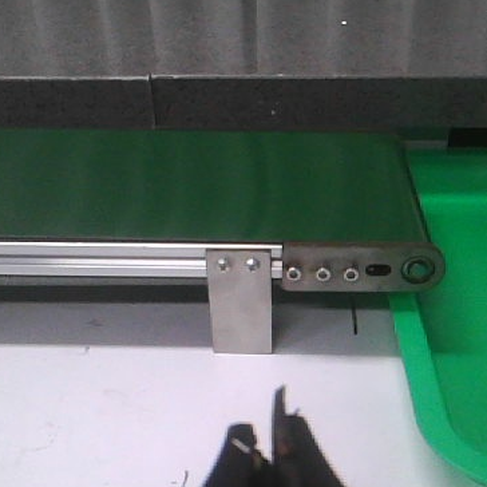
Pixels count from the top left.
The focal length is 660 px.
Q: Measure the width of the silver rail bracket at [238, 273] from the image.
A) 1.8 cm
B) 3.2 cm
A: B) 3.2 cm
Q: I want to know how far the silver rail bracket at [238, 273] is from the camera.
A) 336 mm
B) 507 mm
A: A) 336 mm
